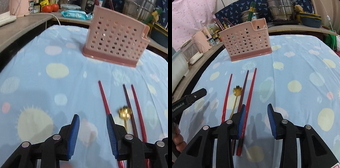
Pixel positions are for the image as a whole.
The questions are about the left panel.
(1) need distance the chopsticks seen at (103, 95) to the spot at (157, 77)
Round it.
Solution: 25 cm
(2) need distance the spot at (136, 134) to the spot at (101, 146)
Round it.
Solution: 7 cm
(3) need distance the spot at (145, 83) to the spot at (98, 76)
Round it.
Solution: 14 cm
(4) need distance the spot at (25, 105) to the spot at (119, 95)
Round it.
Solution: 19 cm
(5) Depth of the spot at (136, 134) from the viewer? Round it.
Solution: 16 cm
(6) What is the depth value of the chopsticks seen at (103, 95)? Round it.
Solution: 21 cm
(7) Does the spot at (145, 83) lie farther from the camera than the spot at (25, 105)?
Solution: yes
